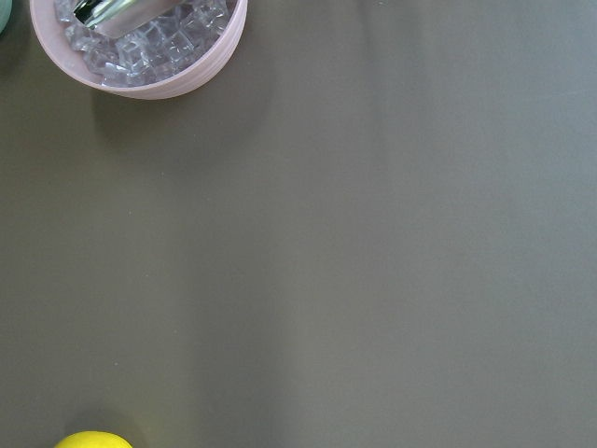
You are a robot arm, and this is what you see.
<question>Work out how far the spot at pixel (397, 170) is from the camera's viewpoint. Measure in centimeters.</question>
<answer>~43.0 cm</answer>
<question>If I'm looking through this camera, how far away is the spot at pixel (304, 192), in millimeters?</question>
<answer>~439 mm</answer>
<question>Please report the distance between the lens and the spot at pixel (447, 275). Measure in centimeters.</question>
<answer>~41.6 cm</answer>
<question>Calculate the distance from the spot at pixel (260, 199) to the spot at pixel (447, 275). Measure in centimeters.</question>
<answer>~19.9 cm</answer>
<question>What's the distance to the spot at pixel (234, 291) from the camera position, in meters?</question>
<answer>~0.439 m</answer>
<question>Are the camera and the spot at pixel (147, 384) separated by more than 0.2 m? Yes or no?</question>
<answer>Yes</answer>
